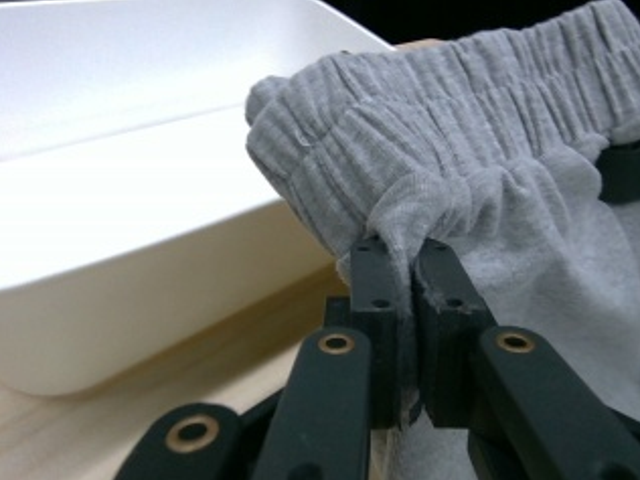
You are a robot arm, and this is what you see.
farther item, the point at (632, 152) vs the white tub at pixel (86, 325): The white tub at pixel (86, 325).
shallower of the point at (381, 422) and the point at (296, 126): The point at (381, 422).
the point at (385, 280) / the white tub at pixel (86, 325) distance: 0.133 meters.
